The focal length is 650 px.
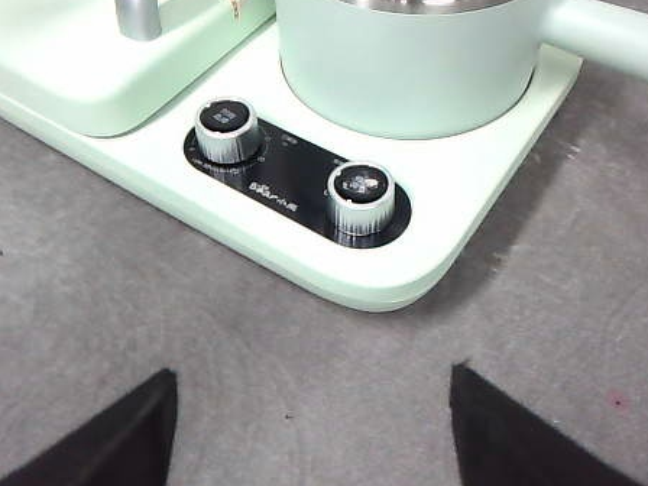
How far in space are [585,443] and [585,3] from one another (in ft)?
0.703

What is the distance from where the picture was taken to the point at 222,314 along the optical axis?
355 mm

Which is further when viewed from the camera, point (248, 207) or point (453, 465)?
point (248, 207)

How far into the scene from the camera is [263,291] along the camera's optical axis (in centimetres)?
36.4

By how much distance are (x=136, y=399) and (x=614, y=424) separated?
27.8 cm

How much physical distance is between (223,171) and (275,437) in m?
0.138

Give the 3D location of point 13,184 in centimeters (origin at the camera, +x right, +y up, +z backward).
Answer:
(-19.8, 3.7, -41.4)

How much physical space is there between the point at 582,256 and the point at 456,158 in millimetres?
97

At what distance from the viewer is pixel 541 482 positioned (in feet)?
0.272

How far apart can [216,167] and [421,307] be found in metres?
0.135

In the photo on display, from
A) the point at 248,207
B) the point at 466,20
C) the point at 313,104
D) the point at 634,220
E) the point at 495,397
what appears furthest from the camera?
the point at 634,220

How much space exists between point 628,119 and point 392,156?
196 millimetres

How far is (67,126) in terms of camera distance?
36.2cm

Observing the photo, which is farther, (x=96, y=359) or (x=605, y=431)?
(x=96, y=359)

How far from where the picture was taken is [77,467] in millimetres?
85

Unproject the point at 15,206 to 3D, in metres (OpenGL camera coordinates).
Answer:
(-0.192, 0.023, -0.403)

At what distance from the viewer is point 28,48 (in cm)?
35.9

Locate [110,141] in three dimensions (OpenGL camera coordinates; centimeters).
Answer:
(-11.8, 5.6, -35.8)

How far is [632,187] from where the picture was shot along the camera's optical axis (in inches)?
16.08

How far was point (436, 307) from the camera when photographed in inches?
14.09

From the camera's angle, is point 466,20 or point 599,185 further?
point 599,185

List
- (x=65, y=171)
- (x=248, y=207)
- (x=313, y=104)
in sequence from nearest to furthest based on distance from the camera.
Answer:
(x=248, y=207)
(x=313, y=104)
(x=65, y=171)

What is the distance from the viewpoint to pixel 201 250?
0.381 metres
